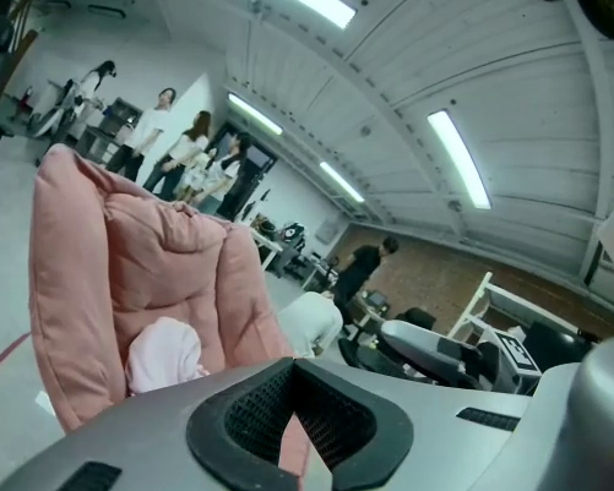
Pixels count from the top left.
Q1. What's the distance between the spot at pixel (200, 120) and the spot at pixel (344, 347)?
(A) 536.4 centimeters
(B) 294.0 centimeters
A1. B

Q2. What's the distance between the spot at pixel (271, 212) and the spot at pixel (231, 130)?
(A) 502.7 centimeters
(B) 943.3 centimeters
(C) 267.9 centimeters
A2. C

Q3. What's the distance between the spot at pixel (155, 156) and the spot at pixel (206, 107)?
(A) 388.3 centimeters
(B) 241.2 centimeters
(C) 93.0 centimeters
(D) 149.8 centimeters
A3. D

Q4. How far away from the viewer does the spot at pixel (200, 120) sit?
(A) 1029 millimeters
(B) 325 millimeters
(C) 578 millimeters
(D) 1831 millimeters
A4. D

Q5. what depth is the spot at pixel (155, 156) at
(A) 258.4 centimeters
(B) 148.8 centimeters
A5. A

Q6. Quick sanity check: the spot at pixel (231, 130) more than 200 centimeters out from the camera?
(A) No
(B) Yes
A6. B

